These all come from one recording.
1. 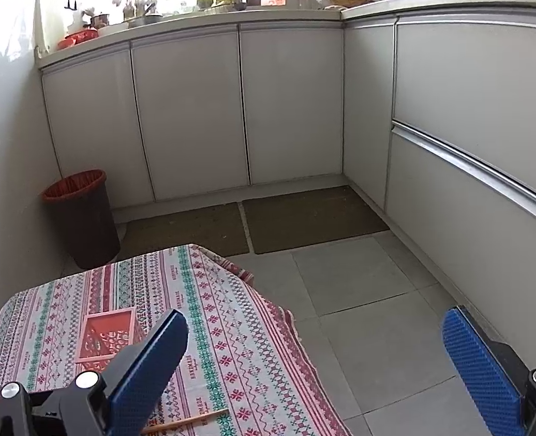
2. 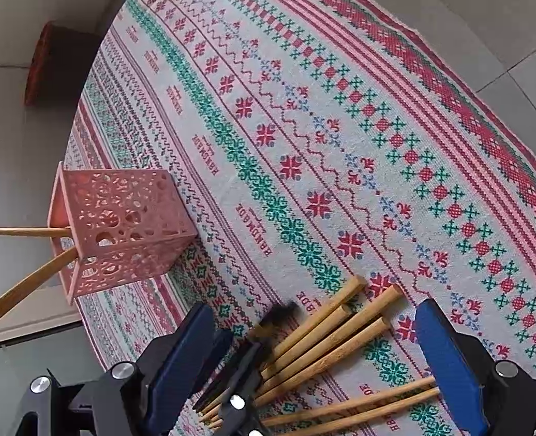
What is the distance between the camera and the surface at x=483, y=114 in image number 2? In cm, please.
About 13.5 centimetres

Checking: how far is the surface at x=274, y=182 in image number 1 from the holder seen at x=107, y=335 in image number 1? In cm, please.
About 104.5 centimetres

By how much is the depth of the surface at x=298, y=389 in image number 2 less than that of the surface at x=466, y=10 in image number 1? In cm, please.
25.0 centimetres

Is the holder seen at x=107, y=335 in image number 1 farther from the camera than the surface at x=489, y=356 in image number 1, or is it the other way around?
The holder seen at x=107, y=335 in image number 1

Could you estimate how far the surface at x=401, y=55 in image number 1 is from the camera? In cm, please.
About 73.6 centimetres

